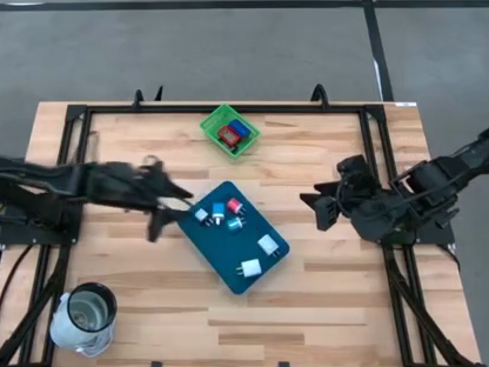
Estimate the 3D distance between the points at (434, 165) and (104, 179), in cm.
55.2
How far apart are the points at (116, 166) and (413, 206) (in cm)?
50.6
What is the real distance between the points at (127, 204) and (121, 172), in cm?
9.8
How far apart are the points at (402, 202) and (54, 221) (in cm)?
76.3
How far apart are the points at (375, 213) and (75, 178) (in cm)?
53.8
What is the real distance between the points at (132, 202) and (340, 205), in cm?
40.5
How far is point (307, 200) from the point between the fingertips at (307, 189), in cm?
4.1
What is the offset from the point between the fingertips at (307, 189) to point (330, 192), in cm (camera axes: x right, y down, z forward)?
4.7, 0.4, -0.6
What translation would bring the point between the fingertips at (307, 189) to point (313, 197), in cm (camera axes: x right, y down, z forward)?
-0.2, 0.9, -5.7
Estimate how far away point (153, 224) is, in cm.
73.8
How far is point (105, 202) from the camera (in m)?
0.753
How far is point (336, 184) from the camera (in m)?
0.750
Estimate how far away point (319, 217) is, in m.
0.650
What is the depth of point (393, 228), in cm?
55.9
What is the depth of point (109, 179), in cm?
67.8
